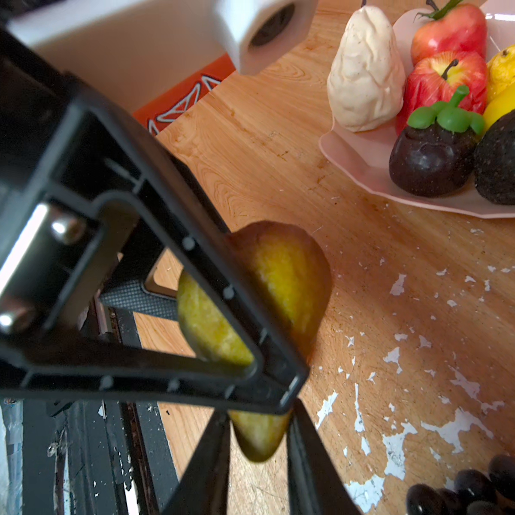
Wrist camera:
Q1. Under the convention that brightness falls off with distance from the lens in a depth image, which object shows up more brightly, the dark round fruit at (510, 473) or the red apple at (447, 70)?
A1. the dark round fruit

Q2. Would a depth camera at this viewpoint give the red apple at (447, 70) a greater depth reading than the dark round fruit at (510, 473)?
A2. yes

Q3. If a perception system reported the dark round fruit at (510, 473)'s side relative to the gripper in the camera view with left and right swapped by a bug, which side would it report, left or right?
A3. left

